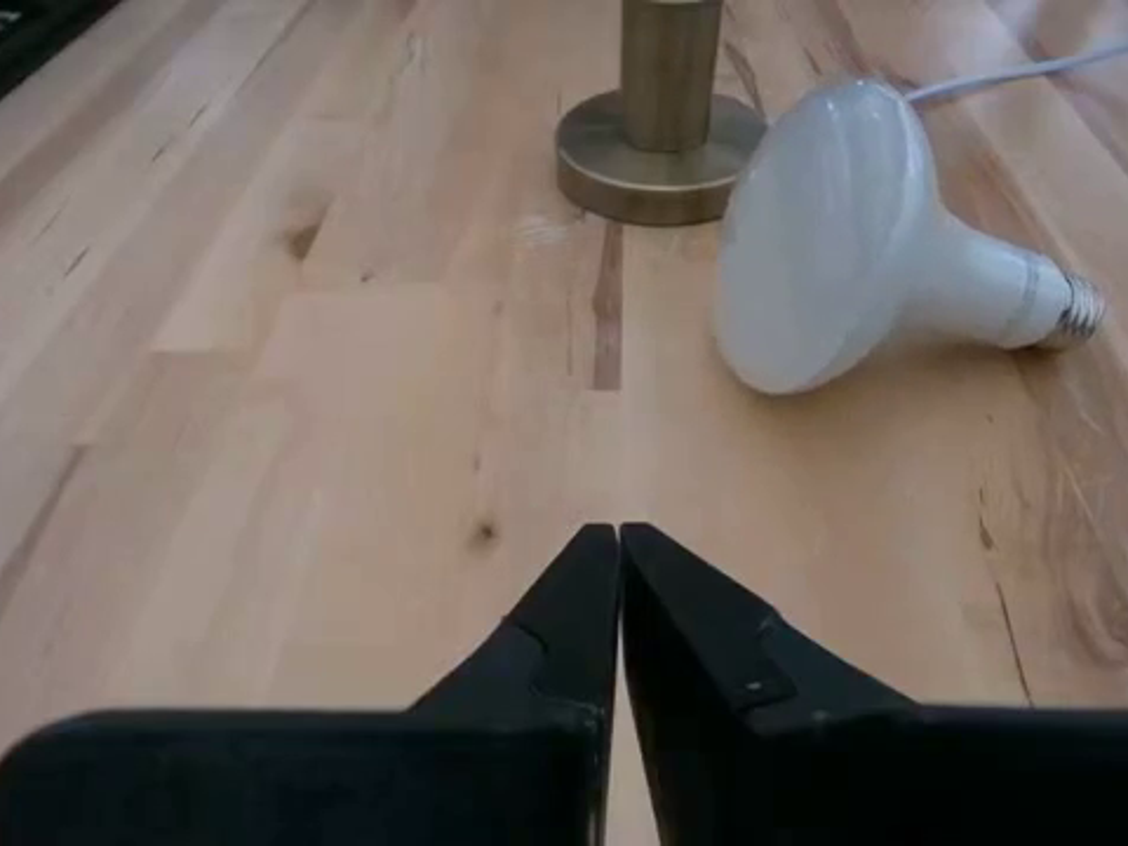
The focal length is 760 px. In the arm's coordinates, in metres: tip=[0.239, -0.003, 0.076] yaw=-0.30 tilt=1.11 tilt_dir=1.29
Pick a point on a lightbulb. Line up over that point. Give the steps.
Lightbulb: at (854, 266)
Where the gripper would land: (613, 787)
Gap right in the picture ≈ 0.070 m
Gap up in the picture ≈ 0.110 m
Picture right, in the arm's axes = (cos(yaw), sin(yaw)) = (cos(-0.30), sin(-0.30)) = (0.955, -0.296)
Picture up, in the arm's axes = (-sin(yaw), cos(yaw)) = (0.296, 0.955)
Move = gap right * picture right + gap up * picture up = 0.070 * (0.955, -0.296) + 0.110 * (0.296, 0.955) = (0.099, 0.084) m
Goal = tip + move = (0.239, -0.003) + (0.099, 0.084) = (0.338, 0.081) m
Distance to move = sqrt(0.099^2 + 0.084^2) = 0.130 m
Lined up already (within 0.02 m)? 0.130 >= 0.02, so no
